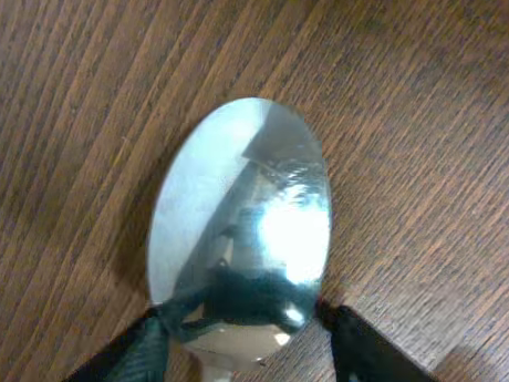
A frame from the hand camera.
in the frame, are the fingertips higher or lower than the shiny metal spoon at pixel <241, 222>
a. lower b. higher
a. lower
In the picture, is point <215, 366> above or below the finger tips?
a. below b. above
a. below
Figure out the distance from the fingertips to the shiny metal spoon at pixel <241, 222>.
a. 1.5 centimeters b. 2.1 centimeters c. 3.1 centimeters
c. 3.1 centimeters
